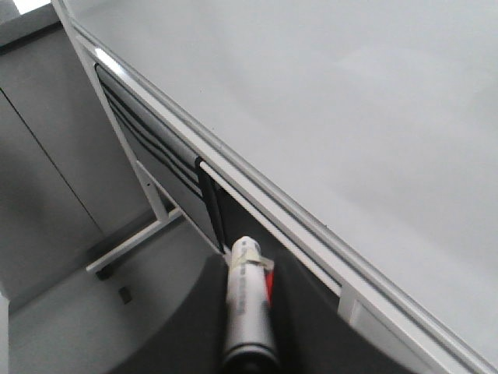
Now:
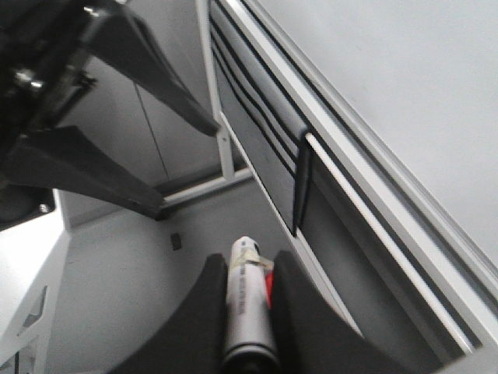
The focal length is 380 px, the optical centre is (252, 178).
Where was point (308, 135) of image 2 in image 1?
[201, 163]
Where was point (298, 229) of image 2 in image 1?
[225, 246]
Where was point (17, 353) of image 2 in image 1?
out of view
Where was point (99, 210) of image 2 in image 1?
[41, 285]
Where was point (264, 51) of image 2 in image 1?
[148, 102]
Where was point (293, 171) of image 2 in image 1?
[201, 195]
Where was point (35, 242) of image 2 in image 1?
out of view
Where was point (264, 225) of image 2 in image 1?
[208, 255]
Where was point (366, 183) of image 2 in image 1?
[244, 190]
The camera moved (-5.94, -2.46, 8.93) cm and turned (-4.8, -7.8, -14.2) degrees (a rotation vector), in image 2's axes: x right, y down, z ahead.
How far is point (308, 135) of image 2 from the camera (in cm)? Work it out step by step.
Same point in image 1: (201, 163)
Lens distortion: small
Corrected for the turn = (201, 163) rotated by (4.8, 7.8, 14.2) degrees = (262, 126)
Disparity in x = 262 − 308 = -46 px
Pixels from centre = 262 − 252 = 10 px
Depth = (focal length × move right − pixels from centre × move ahead) ÷ disparity = (380 × (-5.94) − 10 × 8.93) ÷ (-46) = (-2257.2 − 89.3) ÷ (-46) = -2346.5 ÷ (-46) = 51.0 cm
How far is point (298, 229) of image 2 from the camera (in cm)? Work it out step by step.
Same point in image 1: (225, 246)
Lens distortion: small
Corrected for the turn = (225, 246) rotated by (4.8, 7.8, 14.2) degrees = (265, 211)
Disparity in x = 265 − 298 = -33 px
Pixels from centre = 265 − 252 = 13 px
Depth = (focal length × move right − pixels from centre × move ahead) ÷ disparity = (380 × (-5.94) − 13 × 8.93) ÷ (-33) = (-2257.2 − 116.09) ÷ (-33) = -2373.29 ÷ (-33) = 71.9 cm
